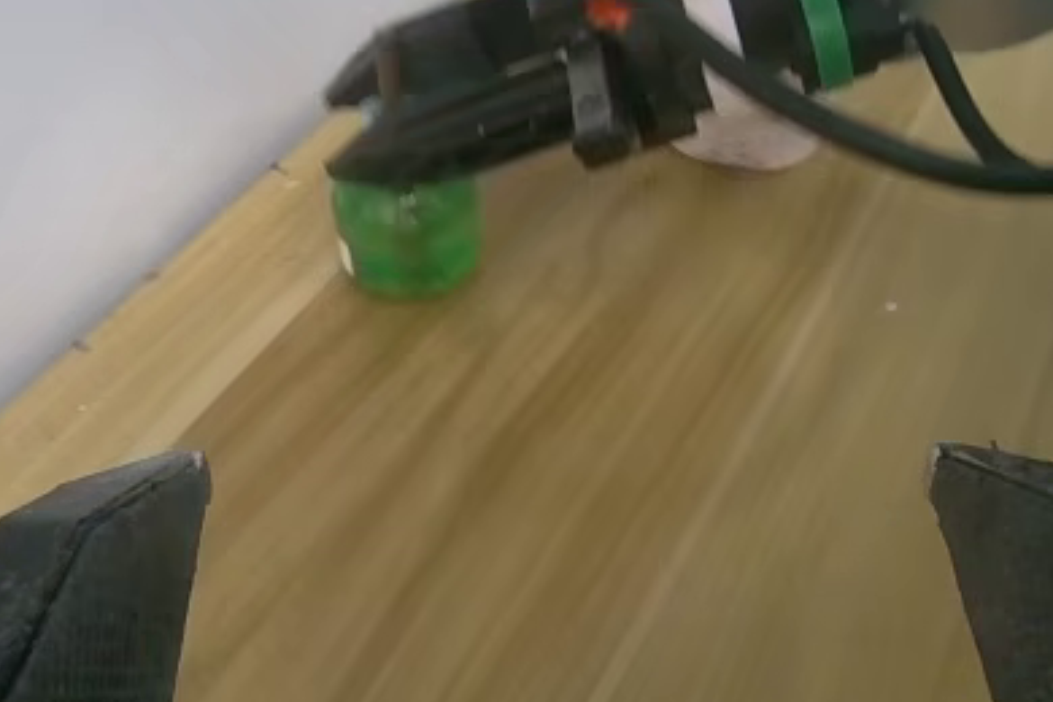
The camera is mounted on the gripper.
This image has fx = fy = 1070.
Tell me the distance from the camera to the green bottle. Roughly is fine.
12 inches
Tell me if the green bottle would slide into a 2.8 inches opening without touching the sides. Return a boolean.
true
